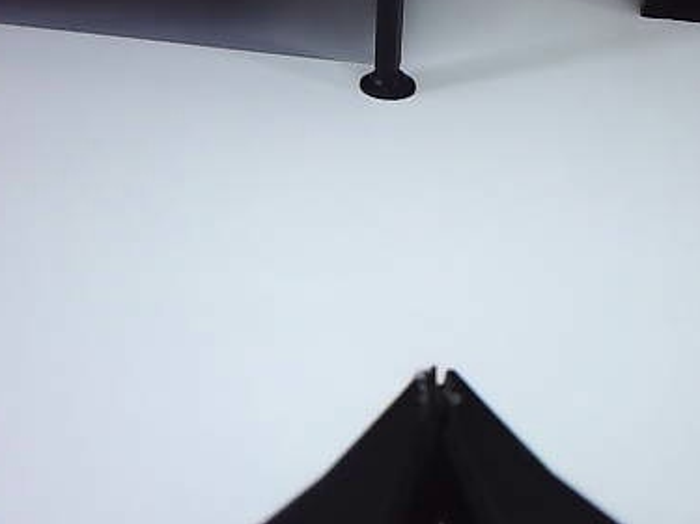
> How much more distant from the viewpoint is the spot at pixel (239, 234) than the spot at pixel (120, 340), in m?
~0.046 meters
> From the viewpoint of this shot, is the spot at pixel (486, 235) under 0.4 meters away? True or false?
true
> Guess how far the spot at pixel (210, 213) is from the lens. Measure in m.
~0.352 meters
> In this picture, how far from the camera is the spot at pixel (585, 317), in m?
~0.302 meters
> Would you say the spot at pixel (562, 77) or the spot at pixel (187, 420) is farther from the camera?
the spot at pixel (562, 77)
